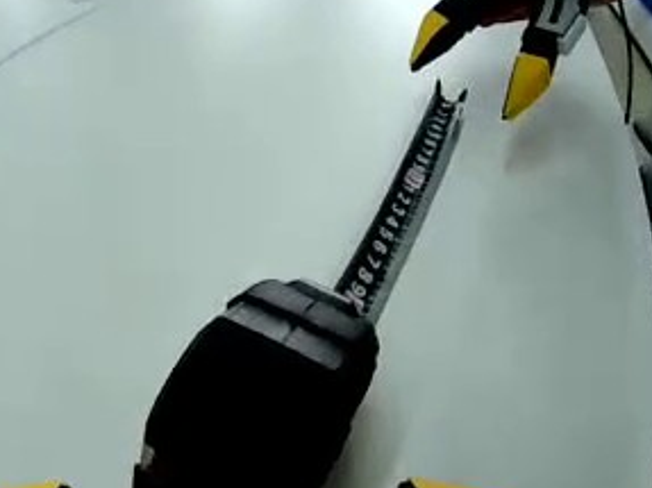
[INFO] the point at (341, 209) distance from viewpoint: 10.8 inches
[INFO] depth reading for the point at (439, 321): 9.1 inches
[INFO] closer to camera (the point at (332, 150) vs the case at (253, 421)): the case at (253, 421)
